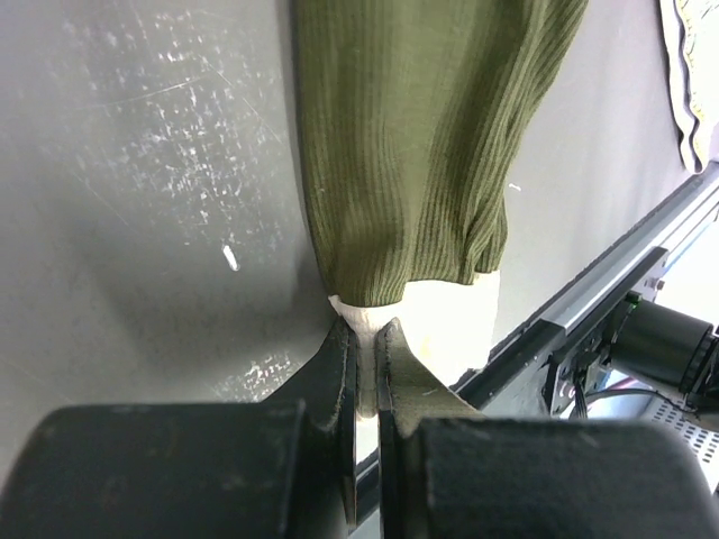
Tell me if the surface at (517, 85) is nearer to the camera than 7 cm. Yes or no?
No

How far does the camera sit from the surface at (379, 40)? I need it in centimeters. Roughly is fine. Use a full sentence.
The depth of the surface at (379, 40) is 10 cm.

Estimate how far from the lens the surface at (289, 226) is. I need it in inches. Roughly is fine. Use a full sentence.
The surface at (289, 226) appears at a camera distance of 5 in.

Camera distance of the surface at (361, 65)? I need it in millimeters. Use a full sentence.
From where the picture was taken, the surface at (361, 65) is about 100 mm away.

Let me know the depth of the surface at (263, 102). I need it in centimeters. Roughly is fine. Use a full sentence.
Looking through the camera, the surface at (263, 102) is about 10 cm away.

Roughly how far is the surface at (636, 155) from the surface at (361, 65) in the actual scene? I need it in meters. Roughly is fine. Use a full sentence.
Going straight from the surface at (636, 155) to the surface at (361, 65) covers 0.26 m.

